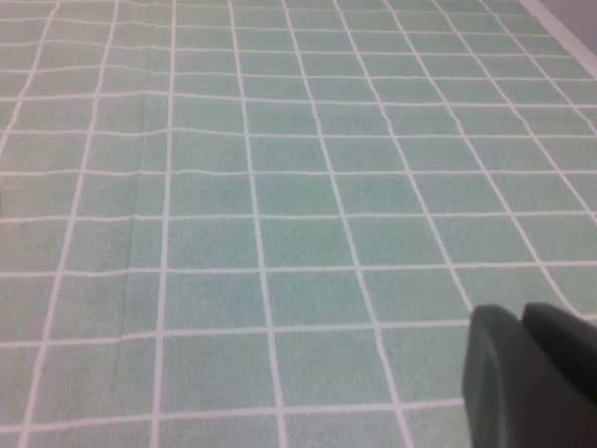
* **sensor-to-spot at pixel <406, 29> distance:** 0.548 meters
* **depth reading for the spot at pixel <80, 4>:** 0.528 meters
* **the spot at pixel <585, 71> or the spot at pixel <14, 287> in front:** the spot at pixel <14, 287>
